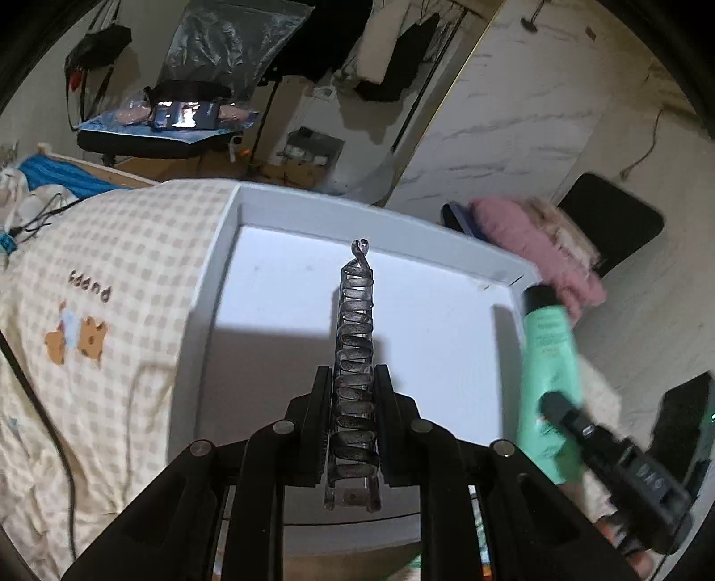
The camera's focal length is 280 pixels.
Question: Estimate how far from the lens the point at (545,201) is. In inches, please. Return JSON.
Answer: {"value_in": 22}

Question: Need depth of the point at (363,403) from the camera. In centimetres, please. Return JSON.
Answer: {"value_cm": 10}

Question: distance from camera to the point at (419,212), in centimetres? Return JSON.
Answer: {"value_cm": 114}

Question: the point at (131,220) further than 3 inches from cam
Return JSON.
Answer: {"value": true}

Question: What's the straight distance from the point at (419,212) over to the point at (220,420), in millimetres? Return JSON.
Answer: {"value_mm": 1178}

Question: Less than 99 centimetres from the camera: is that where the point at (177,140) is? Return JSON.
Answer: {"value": true}

